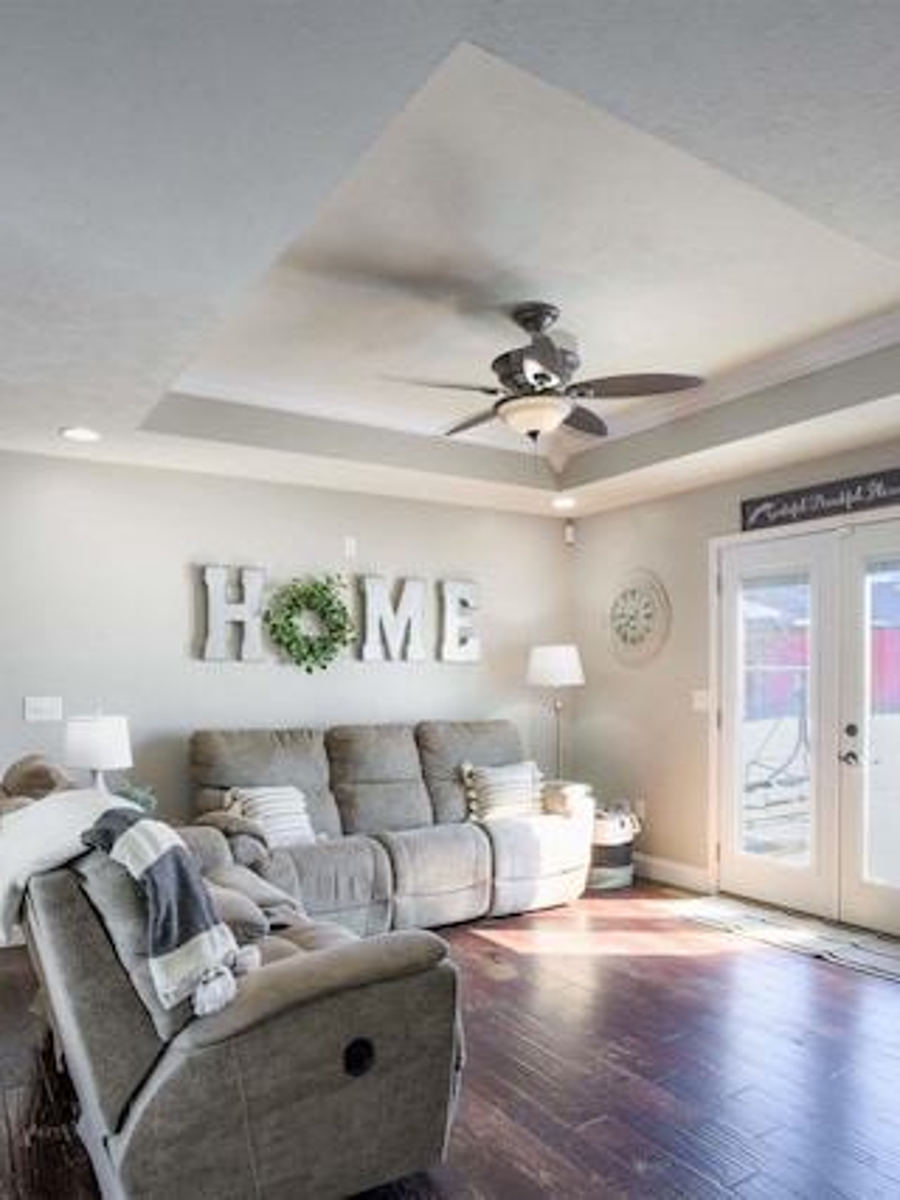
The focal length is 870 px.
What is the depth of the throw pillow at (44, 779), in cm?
318.9
